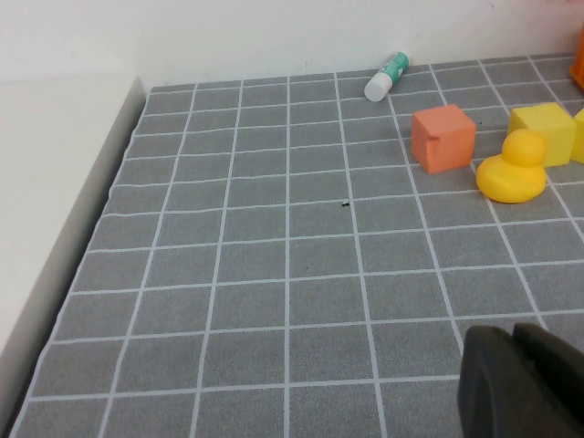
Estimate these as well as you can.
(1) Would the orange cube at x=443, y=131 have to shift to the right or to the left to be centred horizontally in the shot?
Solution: left
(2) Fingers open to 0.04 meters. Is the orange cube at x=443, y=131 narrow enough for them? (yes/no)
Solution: no
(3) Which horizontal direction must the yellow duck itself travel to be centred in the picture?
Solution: left
